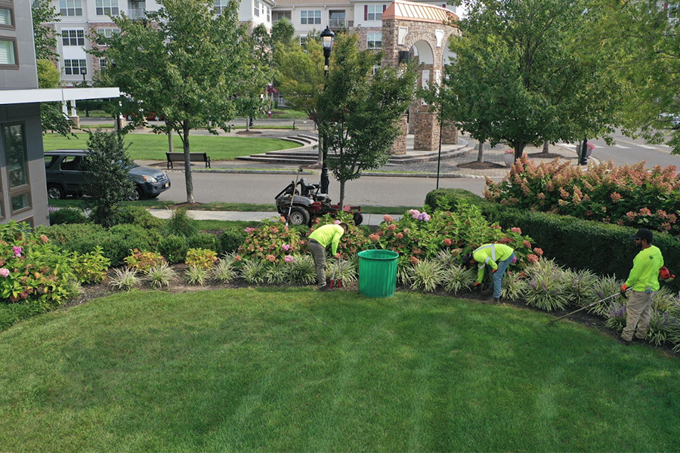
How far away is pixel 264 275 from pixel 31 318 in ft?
12.4

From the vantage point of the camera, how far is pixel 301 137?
1544 inches

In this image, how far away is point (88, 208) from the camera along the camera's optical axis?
524 inches

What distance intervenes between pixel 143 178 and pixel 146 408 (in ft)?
45.4

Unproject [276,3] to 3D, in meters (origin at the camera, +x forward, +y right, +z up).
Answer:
(71.25, -7.65, 27.08)

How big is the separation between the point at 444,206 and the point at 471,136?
4.65 metres

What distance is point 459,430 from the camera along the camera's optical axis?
6.08 m

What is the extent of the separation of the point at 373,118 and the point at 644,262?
25.5 ft

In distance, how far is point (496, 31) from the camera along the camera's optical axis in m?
15.4

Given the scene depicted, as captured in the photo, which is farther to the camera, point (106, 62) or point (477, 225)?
point (106, 62)

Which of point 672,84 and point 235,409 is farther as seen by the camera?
point 672,84

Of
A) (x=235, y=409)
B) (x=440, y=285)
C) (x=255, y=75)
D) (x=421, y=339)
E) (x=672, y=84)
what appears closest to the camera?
(x=235, y=409)

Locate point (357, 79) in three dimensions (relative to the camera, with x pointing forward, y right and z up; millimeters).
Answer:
(14438, 418, 3612)

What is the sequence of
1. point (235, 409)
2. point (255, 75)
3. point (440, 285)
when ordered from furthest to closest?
point (255, 75) → point (440, 285) → point (235, 409)

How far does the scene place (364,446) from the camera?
5820 millimetres

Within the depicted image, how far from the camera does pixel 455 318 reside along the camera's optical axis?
884 centimetres

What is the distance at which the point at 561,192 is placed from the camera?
1166 centimetres

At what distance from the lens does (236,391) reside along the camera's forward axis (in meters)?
6.71

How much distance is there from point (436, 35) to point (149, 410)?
1139 inches

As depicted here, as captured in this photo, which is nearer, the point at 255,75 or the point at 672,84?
the point at 672,84

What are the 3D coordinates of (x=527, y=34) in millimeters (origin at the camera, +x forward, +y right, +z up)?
(14820, 4719, 4852)

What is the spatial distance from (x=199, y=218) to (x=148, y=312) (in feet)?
24.3

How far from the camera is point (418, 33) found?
30203 millimetres
